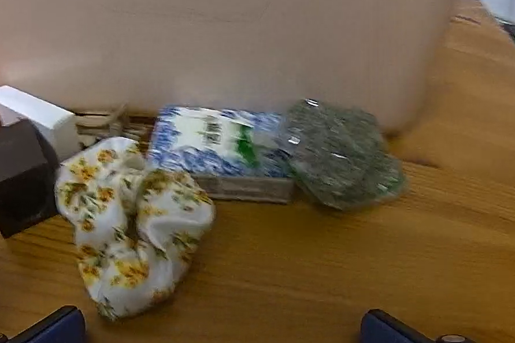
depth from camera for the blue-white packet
About 18.7 cm
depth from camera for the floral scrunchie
About 15.7 cm
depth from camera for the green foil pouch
About 18.0 cm
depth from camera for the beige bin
About 16.9 cm
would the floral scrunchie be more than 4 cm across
Yes
